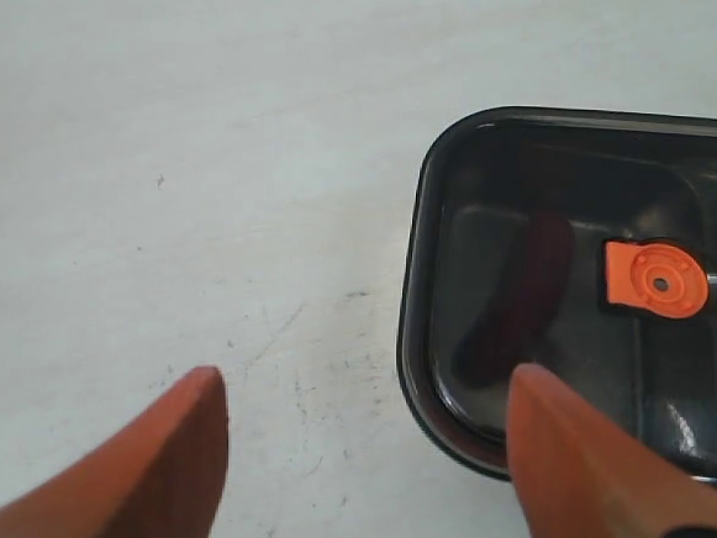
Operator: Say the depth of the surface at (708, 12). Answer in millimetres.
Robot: about 392 millimetres
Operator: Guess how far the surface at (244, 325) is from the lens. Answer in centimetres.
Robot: about 29.0 centimetres
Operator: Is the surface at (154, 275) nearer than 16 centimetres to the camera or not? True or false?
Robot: false
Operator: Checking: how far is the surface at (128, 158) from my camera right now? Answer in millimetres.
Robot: about 319 millimetres
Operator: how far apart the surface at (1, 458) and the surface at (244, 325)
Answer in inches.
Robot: about 4.5 inches
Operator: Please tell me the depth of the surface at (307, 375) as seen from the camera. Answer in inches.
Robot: about 11.2 inches
